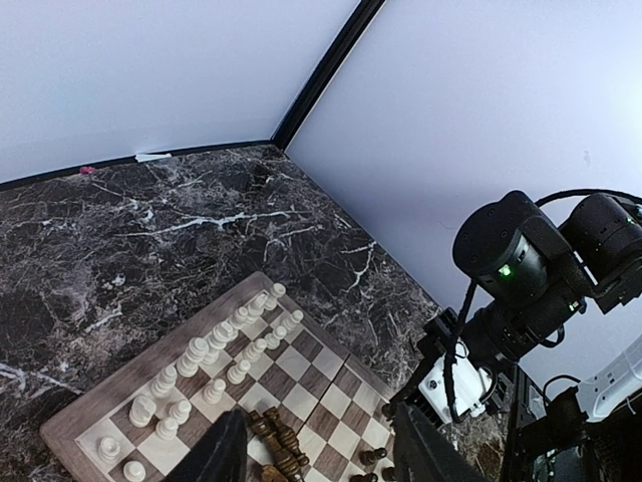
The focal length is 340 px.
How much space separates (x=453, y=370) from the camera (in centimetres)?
22.5

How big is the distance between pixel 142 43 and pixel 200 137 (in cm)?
23.9

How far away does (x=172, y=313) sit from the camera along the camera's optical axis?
32.2 cm

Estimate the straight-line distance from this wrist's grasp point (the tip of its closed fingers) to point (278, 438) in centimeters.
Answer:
19.5

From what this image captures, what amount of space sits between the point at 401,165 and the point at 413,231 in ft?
0.45

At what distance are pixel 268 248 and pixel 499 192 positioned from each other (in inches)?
17.02

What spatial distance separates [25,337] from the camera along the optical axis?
0.21 m

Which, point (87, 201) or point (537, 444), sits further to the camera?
point (537, 444)

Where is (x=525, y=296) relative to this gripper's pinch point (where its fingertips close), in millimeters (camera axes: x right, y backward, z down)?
(151, -121, -15)

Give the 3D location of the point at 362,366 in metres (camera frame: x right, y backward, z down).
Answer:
(0.058, -0.375, 0.141)

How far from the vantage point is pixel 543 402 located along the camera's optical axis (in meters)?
0.58

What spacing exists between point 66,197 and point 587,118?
0.80 m

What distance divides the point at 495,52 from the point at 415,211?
1.154ft

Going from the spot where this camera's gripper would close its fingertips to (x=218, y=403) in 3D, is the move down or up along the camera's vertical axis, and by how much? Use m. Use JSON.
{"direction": "down", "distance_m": 0.080}

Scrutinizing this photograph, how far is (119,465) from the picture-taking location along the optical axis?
0.593 feet

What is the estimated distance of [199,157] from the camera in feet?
1.74

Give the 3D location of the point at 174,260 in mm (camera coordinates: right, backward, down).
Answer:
(-156, -368, 20)

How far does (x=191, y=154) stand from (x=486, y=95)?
0.54 metres

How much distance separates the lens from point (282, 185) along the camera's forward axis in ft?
1.99

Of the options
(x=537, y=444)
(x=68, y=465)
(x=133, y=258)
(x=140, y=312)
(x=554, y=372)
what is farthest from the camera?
(x=554, y=372)

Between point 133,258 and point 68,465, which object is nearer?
point 68,465

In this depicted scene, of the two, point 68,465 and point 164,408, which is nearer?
point 68,465

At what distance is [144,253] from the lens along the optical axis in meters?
0.35

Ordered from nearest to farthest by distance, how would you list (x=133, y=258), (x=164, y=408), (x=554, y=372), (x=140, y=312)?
(x=164, y=408), (x=140, y=312), (x=133, y=258), (x=554, y=372)

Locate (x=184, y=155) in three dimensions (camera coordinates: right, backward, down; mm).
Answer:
(-217, -545, -148)

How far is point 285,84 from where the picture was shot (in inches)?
25.18

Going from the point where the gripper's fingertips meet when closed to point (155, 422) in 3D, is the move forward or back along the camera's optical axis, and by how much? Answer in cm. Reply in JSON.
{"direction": "forward", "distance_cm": 12.7}
